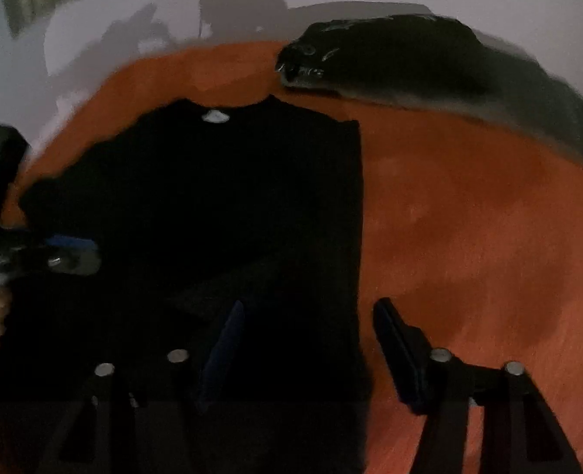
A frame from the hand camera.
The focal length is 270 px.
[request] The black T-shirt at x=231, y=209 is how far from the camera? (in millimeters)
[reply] 224 millimeters.
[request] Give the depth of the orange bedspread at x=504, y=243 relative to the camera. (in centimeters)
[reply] Estimated at 17.1 centimeters.
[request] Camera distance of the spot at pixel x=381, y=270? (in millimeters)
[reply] Maybe 184 millimeters.
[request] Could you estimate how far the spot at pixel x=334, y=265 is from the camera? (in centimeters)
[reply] 18.4 centimeters or so.
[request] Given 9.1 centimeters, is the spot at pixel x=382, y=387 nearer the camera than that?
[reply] no
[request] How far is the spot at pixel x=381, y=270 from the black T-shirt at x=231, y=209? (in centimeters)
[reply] Approximately 13.1 centimeters.
